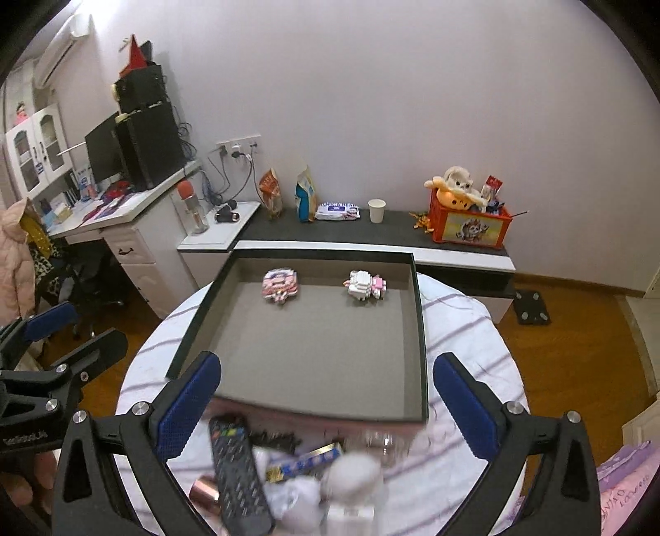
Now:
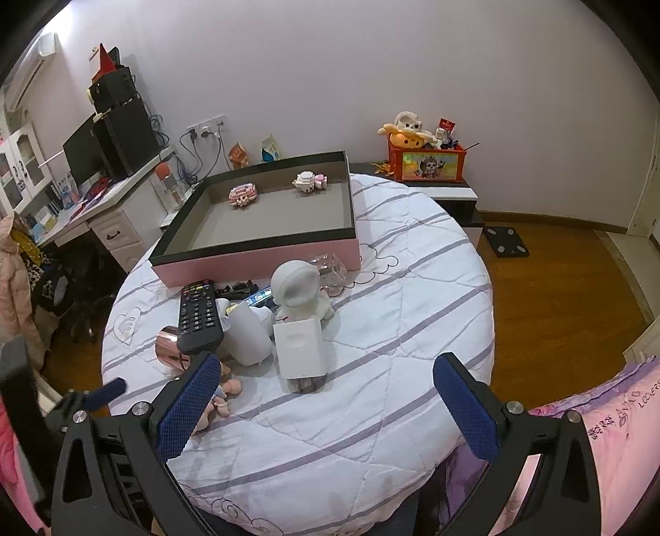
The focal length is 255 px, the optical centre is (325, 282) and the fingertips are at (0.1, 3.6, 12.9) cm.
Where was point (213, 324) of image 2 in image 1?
[262, 508]
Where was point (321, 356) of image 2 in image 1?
out of view
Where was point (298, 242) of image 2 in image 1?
[357, 420]
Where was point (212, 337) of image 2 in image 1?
[263, 528]
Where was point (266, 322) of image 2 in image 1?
[316, 504]
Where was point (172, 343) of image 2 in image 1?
[211, 497]
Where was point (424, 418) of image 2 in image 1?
out of view
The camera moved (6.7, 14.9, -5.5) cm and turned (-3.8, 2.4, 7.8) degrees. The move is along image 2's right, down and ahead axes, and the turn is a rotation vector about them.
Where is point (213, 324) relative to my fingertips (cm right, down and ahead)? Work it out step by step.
In image 1: (262, 508)
Lens distortion: too large to triangulate
Estimated depth ~ 21.4 cm
Right of the camera ~ -10.1 cm
Down from the camera ~ 3.8 cm
From the fingertips = (right, down, depth) - fingertips = (-10.1, 3.8, 21.4) - (0.1, 3.6, 12.9) = (-10.2, 0.2, 8.5) cm
Between the fingers? no
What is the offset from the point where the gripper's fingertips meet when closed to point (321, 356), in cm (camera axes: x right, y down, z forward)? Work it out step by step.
In image 1: out of view, so can't triangulate
Estimated depth ~ 20.7 cm
Right of the camera = (x - centre x) * depth / focal length = (321 - 325) * 20.7 / 255 = -0.3 cm
Down from the camera = (y - centre y) * depth / focal length = (356 - 282) * 20.7 / 255 = 6.0 cm
From the fingertips = (right, down, depth) - fingertips = (-0.3, 6.0, 20.7) - (0.1, 3.6, 12.9) = (-0.4, 2.4, 7.8) cm
Between the fingers? no
